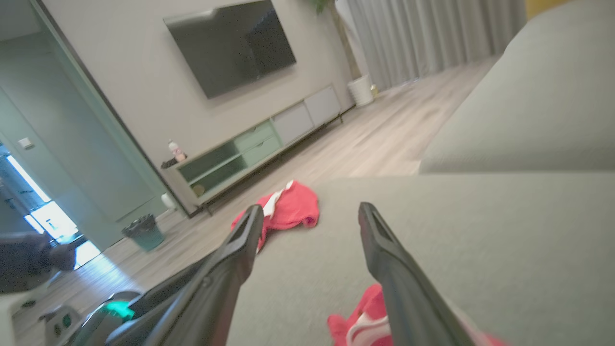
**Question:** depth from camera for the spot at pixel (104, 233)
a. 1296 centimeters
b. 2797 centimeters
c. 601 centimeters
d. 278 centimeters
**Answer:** d.

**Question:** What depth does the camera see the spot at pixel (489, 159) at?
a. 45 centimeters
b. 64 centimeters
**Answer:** a.

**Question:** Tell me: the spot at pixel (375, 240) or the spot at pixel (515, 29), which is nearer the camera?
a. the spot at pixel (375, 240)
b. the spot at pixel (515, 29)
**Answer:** a.

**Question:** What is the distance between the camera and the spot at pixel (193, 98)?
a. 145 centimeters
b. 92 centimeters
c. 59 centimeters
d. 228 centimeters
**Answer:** d.

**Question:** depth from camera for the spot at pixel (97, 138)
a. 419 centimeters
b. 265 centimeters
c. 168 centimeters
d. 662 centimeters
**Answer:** b.

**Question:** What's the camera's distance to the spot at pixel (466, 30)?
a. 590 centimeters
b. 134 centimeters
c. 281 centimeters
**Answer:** c.

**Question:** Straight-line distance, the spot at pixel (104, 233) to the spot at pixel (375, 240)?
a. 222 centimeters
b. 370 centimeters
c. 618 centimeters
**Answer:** b.

